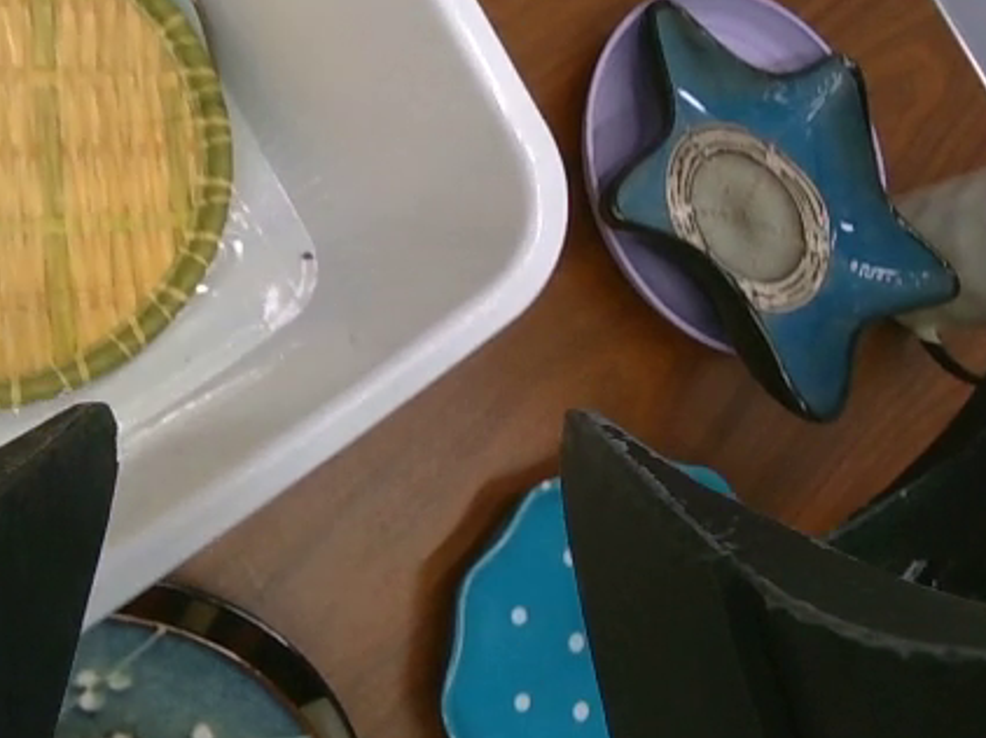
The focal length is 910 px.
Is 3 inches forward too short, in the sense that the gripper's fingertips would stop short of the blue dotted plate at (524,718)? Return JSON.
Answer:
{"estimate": false}
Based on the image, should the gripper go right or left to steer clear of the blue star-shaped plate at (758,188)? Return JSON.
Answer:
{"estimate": "left"}
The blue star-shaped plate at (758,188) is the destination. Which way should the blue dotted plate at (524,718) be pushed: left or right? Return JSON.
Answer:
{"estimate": "right"}
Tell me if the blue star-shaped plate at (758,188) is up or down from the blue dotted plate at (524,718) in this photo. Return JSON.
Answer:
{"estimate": "up"}
